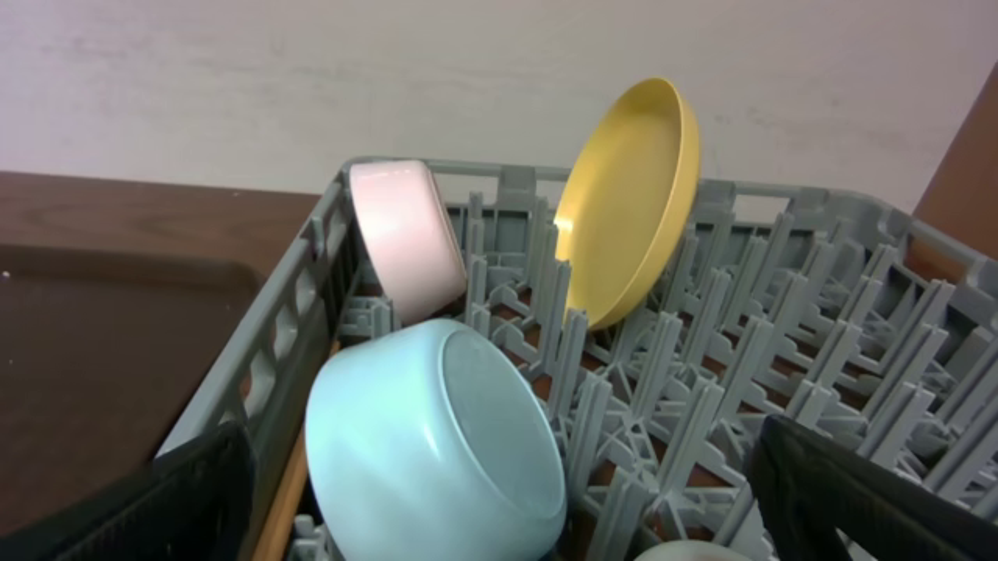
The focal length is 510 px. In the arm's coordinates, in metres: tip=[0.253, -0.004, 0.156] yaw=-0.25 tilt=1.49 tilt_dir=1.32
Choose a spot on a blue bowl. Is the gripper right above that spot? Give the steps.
Blue bowl: at (437, 444)
Spot straight below the gripper: below the picture
Offset right in the picture ≈ -0.015 m
Offset up in the picture ≈ 0.052 m
Picture right, in the arm's axes = (cos(yaw), sin(yaw)) = (cos(-0.25), sin(-0.25)) = (0.969, -0.247)
Picture up, in the arm's axes = (-sin(yaw), cos(yaw)) = (0.247, 0.969)
Move = offset right × picture right + offset up × picture up = -0.015 × (0.969, -0.247) + 0.052 × (0.247, 0.969) = (-0.002, 0.054) m
Goal = tip + move = (0.253, -0.004) + (-0.002, 0.054) = (0.251, 0.050) m
Length of the move = √((-0.002)² + 0.054²) = 0.054 m
Lined up (within 0.02 m)? 0.054 ≥ 0.02, so no
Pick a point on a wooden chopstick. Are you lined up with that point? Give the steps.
Wooden chopstick: at (287, 477)
Spot straight below the gripper: below the picture
Offset right in the picture ≈ -0.096 m
Offset up in the picture ≈ 0.106 m
Picture right, in the arm's axes = (cos(yaw), sin(yaw)) = (cos(-0.25), sin(-0.25)) = (0.969, -0.247)
Picture up, in the arm's axes = (-sin(yaw), cos(yaw)) = (0.247, 0.969)
Move = offset right × picture right + offset up × picture up = -0.096 × (0.969, -0.247) + 0.106 × (0.247, 0.969) = (-0.067, 0.126) m
Goal = tip + move = (0.253, -0.004) + (-0.067, 0.126) = (0.186, 0.122) m
Length of the move = √((-0.067)² + 0.126²) = 0.143 m
Lined up (within 0.02 m)? 0.143 ≥ 0.02, so no
